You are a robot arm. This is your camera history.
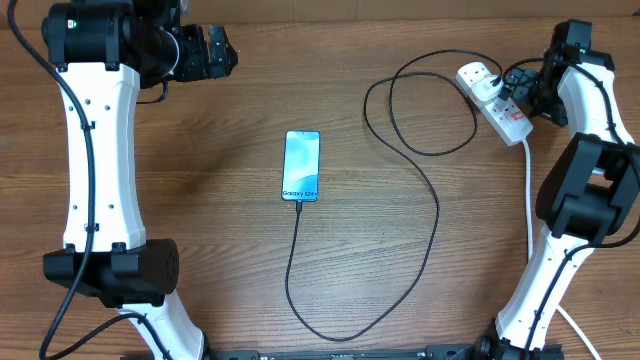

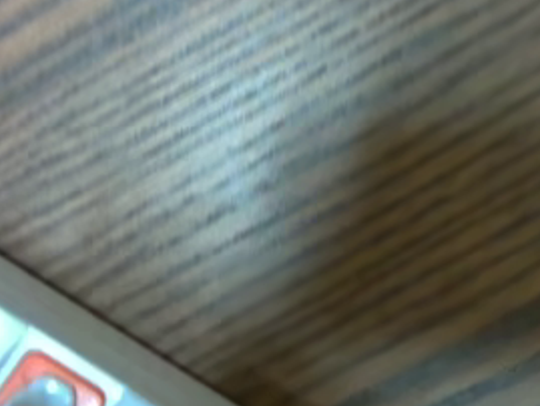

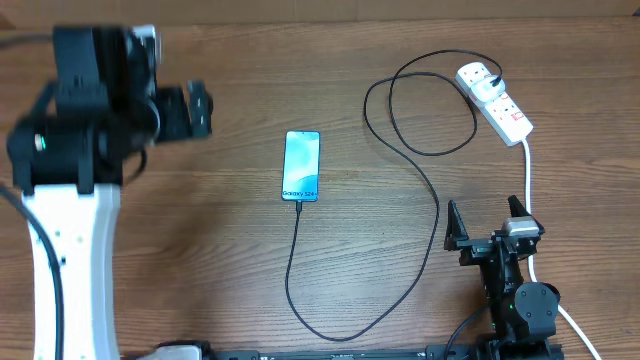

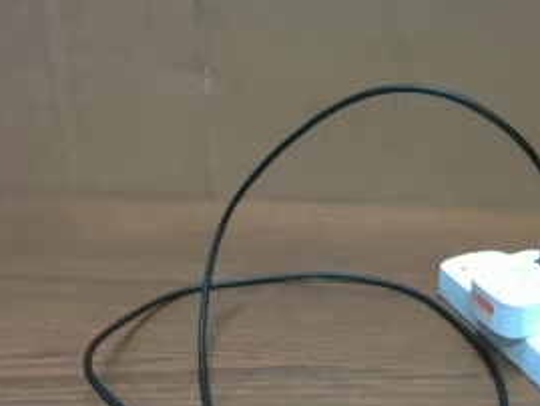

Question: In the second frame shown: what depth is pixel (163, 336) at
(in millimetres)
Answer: around 126 millimeters

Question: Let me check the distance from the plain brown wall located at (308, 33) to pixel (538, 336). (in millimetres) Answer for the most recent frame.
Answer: around 338 millimeters

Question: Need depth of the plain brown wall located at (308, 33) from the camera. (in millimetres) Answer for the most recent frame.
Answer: around 585 millimeters

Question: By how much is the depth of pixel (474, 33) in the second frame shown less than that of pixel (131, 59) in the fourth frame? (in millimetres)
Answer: 510 millimeters

